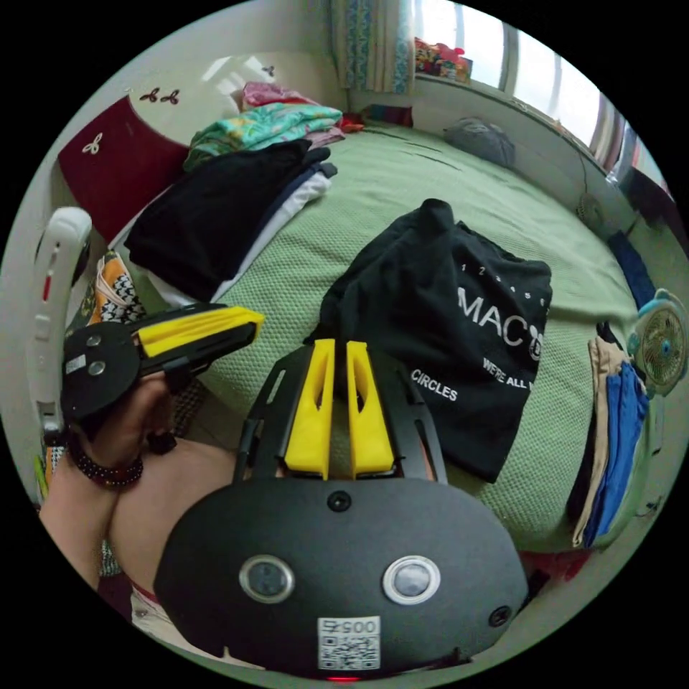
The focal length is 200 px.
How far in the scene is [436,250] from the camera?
23.6 centimetres

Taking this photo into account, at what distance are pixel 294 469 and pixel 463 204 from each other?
54.6 cm

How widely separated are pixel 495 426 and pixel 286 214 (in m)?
0.43

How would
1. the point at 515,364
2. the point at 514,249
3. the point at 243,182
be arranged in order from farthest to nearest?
1. the point at 514,249
2. the point at 243,182
3. the point at 515,364

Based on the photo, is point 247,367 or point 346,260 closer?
point 247,367

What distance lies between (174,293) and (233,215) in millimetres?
162

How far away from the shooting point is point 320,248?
0.28m

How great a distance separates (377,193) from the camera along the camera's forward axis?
13.35 inches

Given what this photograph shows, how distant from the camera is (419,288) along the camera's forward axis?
221mm

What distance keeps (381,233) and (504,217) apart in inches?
14.73

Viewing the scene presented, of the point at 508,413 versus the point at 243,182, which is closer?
the point at 508,413

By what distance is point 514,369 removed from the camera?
0.20m

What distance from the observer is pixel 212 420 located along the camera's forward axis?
0.66m

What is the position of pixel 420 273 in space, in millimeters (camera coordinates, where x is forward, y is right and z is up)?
(228, 93, 95)

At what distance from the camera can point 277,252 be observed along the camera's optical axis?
0.954ft

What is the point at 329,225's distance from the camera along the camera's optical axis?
0.30 meters

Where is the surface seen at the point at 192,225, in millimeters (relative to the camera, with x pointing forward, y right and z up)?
(235, -252, 206)
